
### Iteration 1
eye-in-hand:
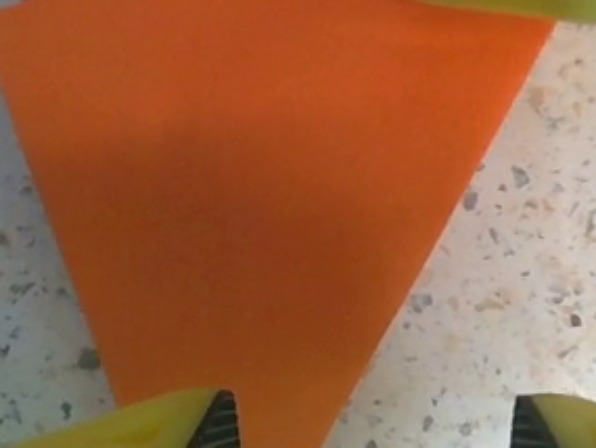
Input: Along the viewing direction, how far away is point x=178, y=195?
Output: The camera is 4.8 inches from point x=178, y=195.
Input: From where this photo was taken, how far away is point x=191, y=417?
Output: 3.3 inches, roughly.
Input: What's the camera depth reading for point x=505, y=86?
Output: Somewhere near 5.0 inches.
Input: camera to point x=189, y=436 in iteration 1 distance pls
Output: It's about 3.2 inches away.

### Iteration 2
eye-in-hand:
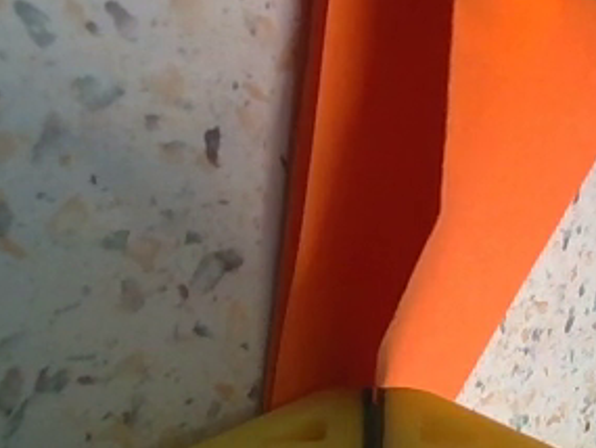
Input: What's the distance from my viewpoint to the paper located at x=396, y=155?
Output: It's 3.3 inches away.
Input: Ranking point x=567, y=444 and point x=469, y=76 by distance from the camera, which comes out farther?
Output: Point x=567, y=444 is the more distant one.
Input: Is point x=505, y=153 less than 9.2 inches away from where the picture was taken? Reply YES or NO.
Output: YES

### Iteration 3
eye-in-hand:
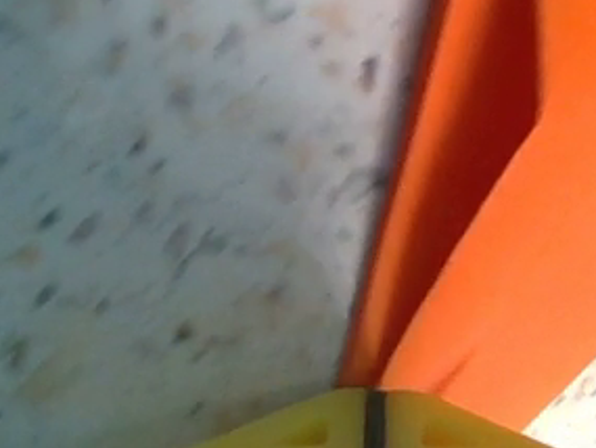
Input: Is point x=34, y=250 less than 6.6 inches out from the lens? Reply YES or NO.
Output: YES
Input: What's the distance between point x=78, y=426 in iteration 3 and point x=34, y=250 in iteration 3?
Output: Around 0.7 inches.
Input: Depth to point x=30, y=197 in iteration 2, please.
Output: About 2.5 inches from the camera.
